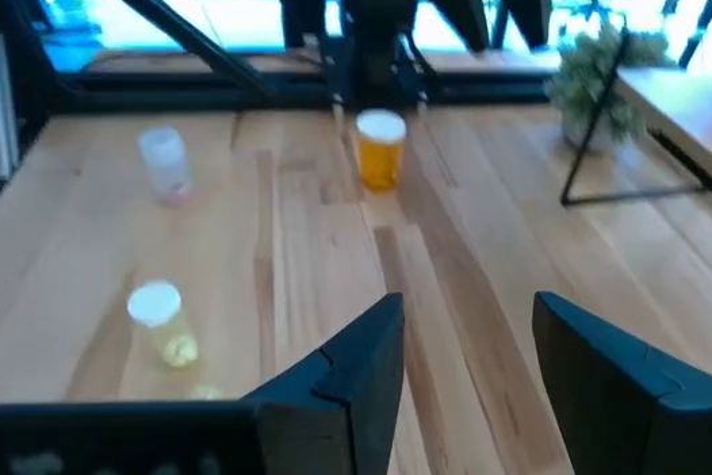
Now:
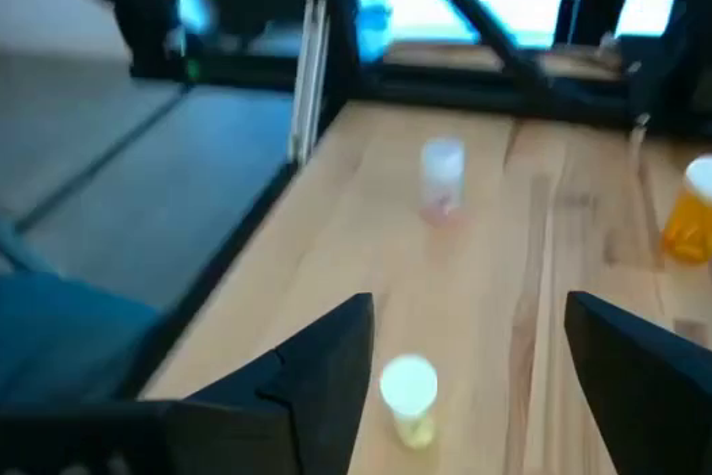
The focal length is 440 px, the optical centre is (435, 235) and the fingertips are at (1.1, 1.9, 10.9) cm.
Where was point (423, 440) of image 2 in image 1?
[189, 357]
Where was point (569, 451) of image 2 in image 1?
[307, 327]
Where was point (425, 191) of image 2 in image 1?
[154, 180]
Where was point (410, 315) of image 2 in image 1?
[161, 278]
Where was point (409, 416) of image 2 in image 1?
[157, 324]
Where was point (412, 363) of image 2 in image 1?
[159, 287]
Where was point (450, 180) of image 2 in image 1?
[175, 166]
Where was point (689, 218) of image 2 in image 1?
[375, 160]
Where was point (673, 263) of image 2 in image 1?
[370, 194]
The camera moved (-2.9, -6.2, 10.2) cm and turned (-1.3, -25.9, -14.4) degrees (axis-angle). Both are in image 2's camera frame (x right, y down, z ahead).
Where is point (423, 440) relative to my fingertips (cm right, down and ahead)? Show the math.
Same point in image 1: (189, 357)
Lens distortion: small
Corrected for the turn = (189, 357) rotated by (1.3, 25.9, 14.4) degrees = (391, 298)
Shift in y = 298 − 440 = -142 px
Pixels from centre = 298 − 235 = 63 px
Depth = (focal length × move down − pixels from centre × move ahead) / shift = (440 × (-6.2) − 63 × 10.2) / (-142) = (-2728 − 642.6) / (-142) = -3370.6 / (-142) = 23.7 cm
Right of the camera ≈ -0.7 cm
Down from the camera ≈ 11.2 cm
Offset = (right, down, depth) − fingertips = (-0.7, 11.2, 23.7) − (1.1, 1.9, 10.9) = (-1.8, 9.3, 12.8) cm
Is that point where the fingertips would close? no
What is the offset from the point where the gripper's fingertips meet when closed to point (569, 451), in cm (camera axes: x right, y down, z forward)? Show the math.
Same point in image 1: (307, 327)
Lens distortion: small
Corrected for the turn = (307, 327) rotated by (1.3, 25.9, 14.4) degrees = (491, 305)
Shift in y = 305 − 451 = -146 px
Pixels from centre = 305 − 235 = 70 px
Depth = (focal length × move down − pixels from centre × move ahead) / shift = (440 × (-6.2) − 70 × 10.2) / (-146) = (-2728 − 714) / (-146) = -3442 / (-146) = 23.6 cm
Right of the camera = (x − centre x) × depth / focal length = (569 − 435) × 23.6 / 440 = 7.2 cm
Down from the camera = (y − centre y) × depth / focal length = (451 − 235) × 23.6 / 440 = 11.6 cm
Offset = (right, down, depth) − fingertips = (7.2, 11.6, 23.6) − (1.1, 1.9, 10.9) = (6.1, 9.7, 12.7) cm
Is that point where the fingertips would close? no
